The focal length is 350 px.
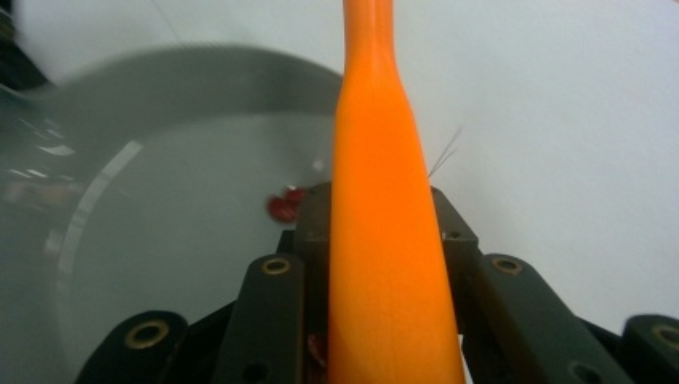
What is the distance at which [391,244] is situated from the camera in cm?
7.3

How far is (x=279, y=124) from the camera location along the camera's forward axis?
0.193m

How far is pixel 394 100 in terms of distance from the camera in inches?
3.80

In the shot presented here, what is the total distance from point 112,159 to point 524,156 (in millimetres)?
216

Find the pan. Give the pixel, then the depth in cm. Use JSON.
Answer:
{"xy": [183, 240], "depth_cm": 16.0}

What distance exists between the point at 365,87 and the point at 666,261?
15.3 cm

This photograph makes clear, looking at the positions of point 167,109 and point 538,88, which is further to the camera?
point 538,88

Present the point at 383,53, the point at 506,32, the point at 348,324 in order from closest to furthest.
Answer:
the point at 348,324, the point at 383,53, the point at 506,32

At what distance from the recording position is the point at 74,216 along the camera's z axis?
6.60 inches

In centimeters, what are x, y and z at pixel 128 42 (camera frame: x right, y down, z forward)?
(-14.2, -10.1, 23.3)

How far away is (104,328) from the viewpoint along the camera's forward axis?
0.461 ft

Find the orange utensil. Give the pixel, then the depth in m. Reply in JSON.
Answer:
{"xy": [385, 240], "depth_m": 0.073}

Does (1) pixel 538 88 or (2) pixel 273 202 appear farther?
(1) pixel 538 88

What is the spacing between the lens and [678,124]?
0.605 ft

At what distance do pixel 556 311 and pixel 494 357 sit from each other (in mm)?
14

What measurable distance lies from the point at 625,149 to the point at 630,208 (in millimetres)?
36

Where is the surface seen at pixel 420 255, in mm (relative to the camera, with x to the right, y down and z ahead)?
(17, 13, 72)

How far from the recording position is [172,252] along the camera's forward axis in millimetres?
157

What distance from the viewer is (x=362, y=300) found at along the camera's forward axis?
0.221ft
